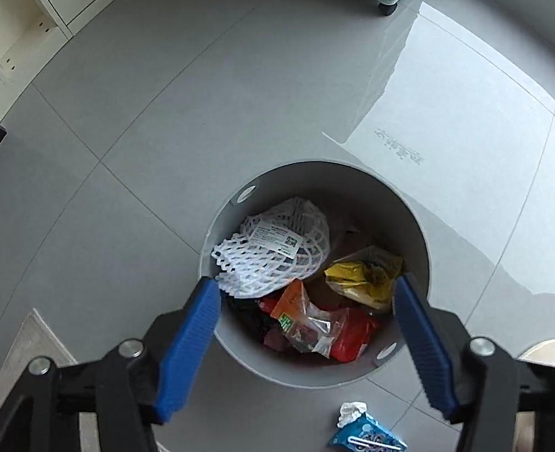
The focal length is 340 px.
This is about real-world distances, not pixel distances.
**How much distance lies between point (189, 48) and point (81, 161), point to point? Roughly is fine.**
about 36 centimeters

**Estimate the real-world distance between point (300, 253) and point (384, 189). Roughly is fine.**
about 12 centimeters

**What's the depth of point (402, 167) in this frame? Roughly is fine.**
about 61 centimeters

